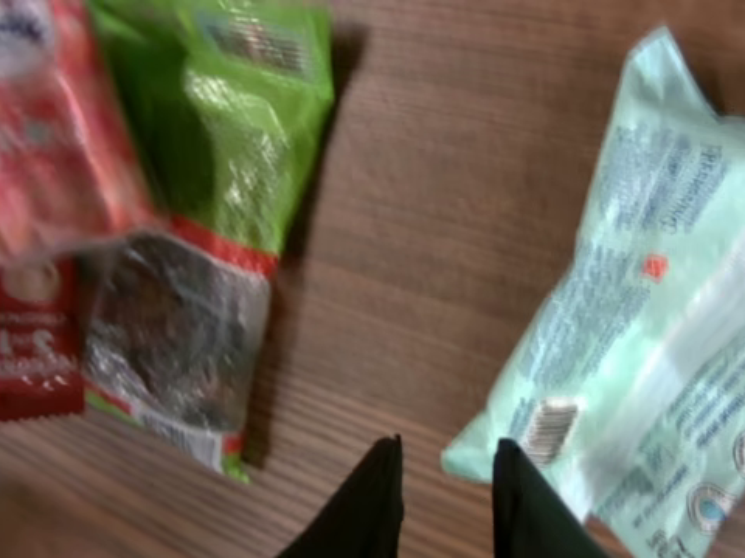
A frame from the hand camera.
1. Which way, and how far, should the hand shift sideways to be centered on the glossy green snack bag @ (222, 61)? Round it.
7 centimeters left
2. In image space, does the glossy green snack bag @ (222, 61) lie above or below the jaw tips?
above
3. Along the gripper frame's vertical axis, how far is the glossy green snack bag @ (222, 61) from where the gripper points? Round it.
7 centimeters up
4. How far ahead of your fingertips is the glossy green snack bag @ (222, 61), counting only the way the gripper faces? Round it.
11 centimeters
